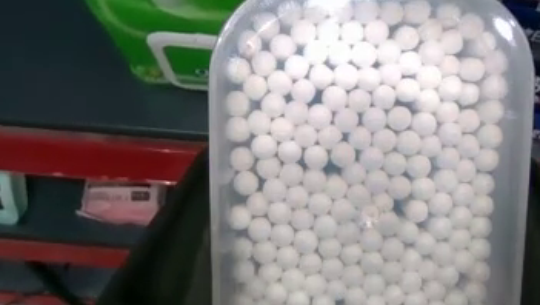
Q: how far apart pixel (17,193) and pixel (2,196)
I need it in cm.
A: 2.1 centimetres
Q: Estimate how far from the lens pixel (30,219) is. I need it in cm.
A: 79.1 centimetres
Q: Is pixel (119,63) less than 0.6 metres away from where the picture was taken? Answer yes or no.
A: Yes
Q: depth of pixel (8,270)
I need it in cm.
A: 124.2 centimetres
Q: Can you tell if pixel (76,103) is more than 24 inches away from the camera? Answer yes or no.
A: No
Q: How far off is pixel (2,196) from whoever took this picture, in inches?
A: 30.1 inches
